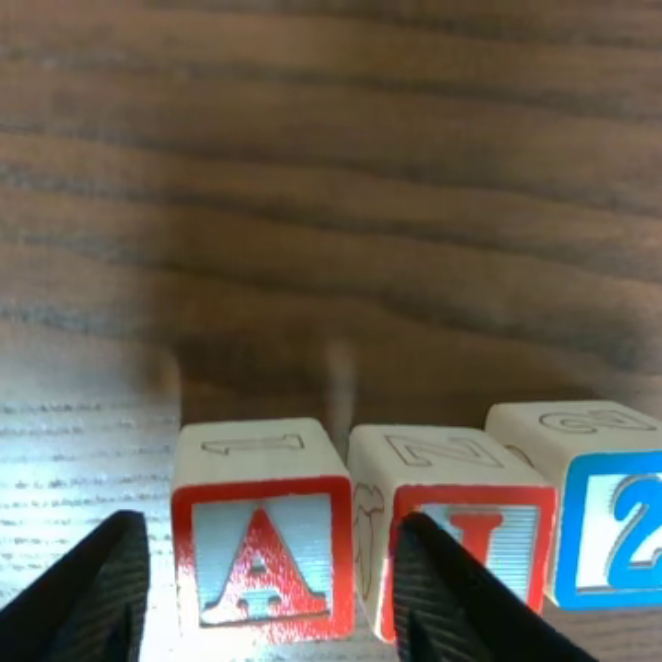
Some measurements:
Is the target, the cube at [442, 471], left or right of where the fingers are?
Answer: To reach the cube at [442, 471], the hand has to go right.
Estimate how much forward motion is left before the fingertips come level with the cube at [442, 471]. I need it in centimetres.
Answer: Moving straight along its axis, the tool tip reaches the level of the cube at [442, 471] after 1.1 centimetres.
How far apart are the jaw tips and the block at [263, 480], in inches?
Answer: From the fingertips, the distance to the block at [263, 480] comes to 0.5 inches.
